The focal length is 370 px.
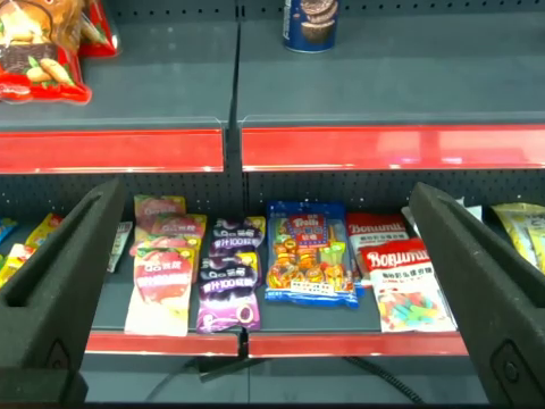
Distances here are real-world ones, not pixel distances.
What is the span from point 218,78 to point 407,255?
1.569 ft

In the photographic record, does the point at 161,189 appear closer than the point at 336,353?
No

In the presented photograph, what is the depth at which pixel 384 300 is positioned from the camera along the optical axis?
65.9 cm

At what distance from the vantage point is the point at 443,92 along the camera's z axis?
0.390m

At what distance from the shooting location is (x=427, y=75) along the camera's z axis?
0.420m

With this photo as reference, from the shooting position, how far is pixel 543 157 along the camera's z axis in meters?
0.365

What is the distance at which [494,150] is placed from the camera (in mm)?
360

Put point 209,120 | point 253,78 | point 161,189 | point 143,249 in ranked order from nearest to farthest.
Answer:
point 209,120
point 253,78
point 143,249
point 161,189

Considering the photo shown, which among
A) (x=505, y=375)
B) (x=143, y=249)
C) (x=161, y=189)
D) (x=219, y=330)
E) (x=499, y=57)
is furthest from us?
(x=161, y=189)

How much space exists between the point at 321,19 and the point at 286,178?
1.215 feet

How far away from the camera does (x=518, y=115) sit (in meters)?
0.359

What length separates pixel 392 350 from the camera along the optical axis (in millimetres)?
634

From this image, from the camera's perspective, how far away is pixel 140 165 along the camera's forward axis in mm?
344

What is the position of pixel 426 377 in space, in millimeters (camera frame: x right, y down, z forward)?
(381, 431, 951)

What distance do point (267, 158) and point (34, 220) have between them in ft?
2.299

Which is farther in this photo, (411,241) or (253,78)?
(411,241)

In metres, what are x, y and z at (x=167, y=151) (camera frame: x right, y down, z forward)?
(-0.098, -0.049, 0.342)

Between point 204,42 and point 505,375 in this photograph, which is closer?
point 505,375

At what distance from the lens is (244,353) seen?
63.9cm

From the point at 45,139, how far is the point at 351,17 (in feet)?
1.465

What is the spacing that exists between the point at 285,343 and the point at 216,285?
156 mm

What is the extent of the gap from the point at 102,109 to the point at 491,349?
36.9 cm

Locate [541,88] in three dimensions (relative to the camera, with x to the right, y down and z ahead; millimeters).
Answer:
(270, -117, 401)
